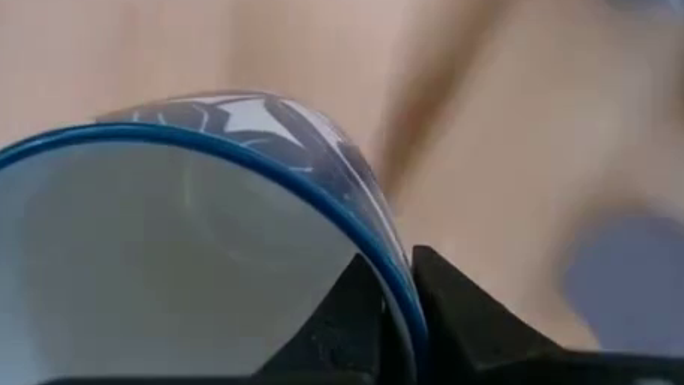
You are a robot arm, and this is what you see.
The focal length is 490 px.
### In three-dimensional space, how far apart are the point at (141, 17) and the point at (3, 219)?
17.8 cm

### closer to camera: the point at (524, 71) or the point at (445, 339)?
the point at (445, 339)

### Compute the depth of the point at (3, 219) in camera coordinates.
9.7 cm

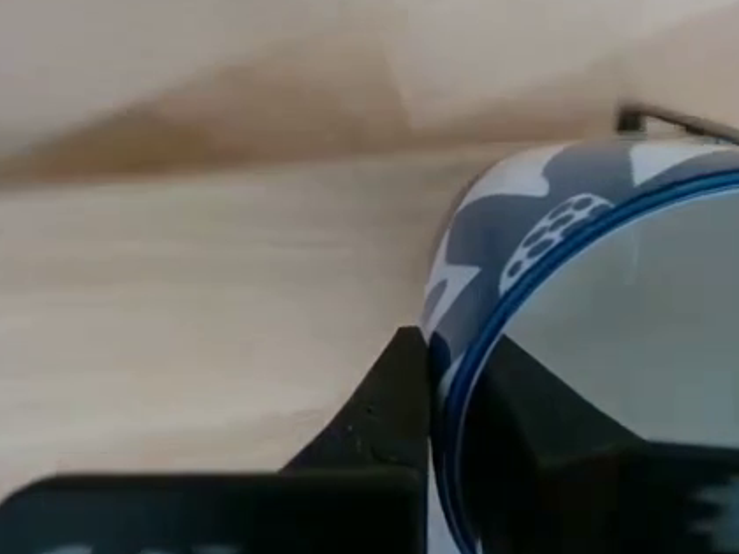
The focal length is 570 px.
### In three-dimensional space, how far apart are the point at (555, 445) and the point at (458, 417)?
2.0 cm

### closer to camera: the point at (80, 317) or the point at (555, 445)?
the point at (555, 445)

### Compute the depth of the point at (458, 417) in camera coordinates.
8.1 cm

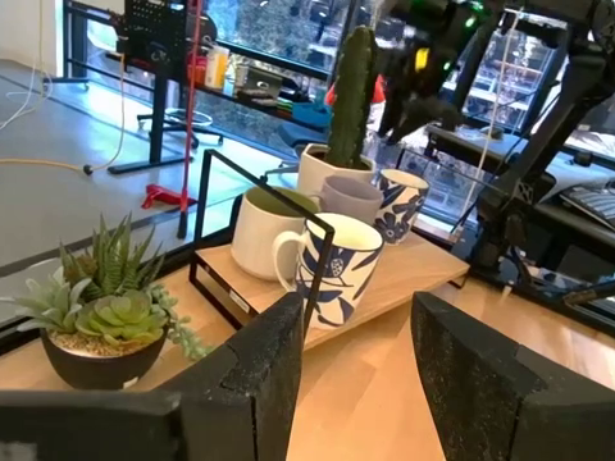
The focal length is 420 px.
### In three-dimensional space, how far apart are the point at (173, 205) and the point at (19, 242)?
85.8 cm

### closer to camera: the point at (149, 40) or the point at (331, 351)?
the point at (331, 351)

### Compute the depth of the point at (285, 374) in camera coordinates.
7.9 cm

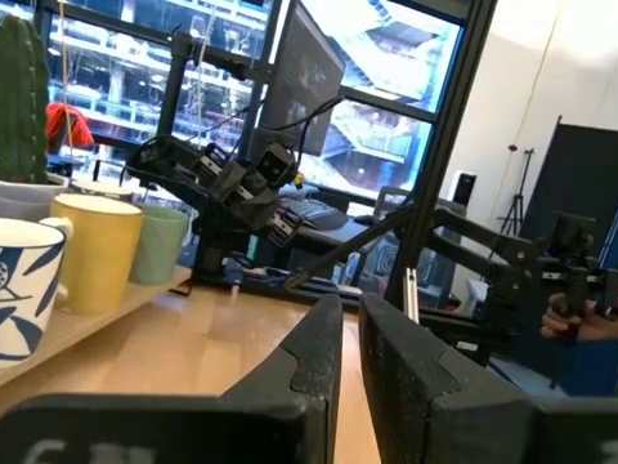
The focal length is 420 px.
### In three-dimensional space, how far apart are the point at (448, 93) and the point at (523, 200)?
299.5 cm

### closer to camera: the point at (608, 361) or the point at (523, 200)?
the point at (608, 361)

### Compute the depth of the point at (524, 302) in camera coordinates.
86.2 cm

